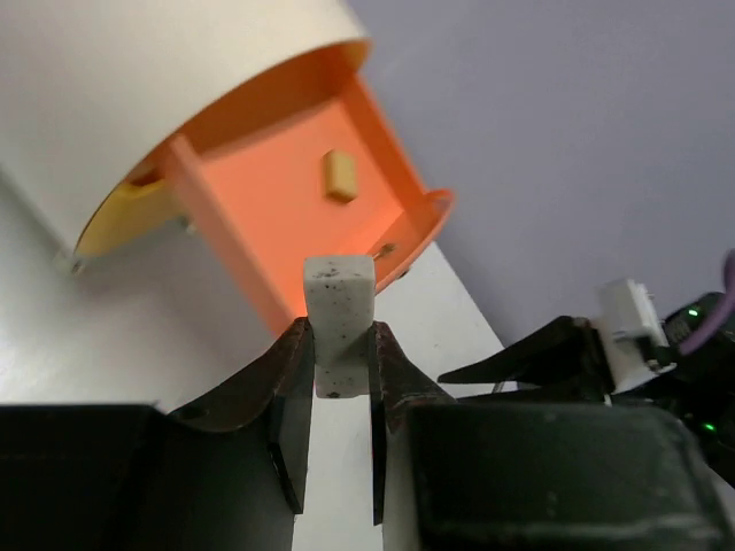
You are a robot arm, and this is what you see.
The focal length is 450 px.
**which one is more distant point (693, 232) or point (133, 245)
Return JSON.**
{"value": "point (693, 232)"}

**which one is more distant point (71, 296) or point (211, 51)
Return JSON.**
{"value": "point (71, 296)"}

**which one is more distant point (662, 119) or point (147, 338)
Return JSON.**
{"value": "point (662, 119)"}

**Estimate the distance between the camera and point (680, 258). Answer in cm. Return JSON.**
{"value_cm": 61.7}

**How distant is point (147, 338) from point (211, 51) (cm)? Return JSON.**
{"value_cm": 25.3}

**Based on this photo, what's the distance between point (662, 119) and point (71, 296) (cm)? Return JSON.**
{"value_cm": 66.4}

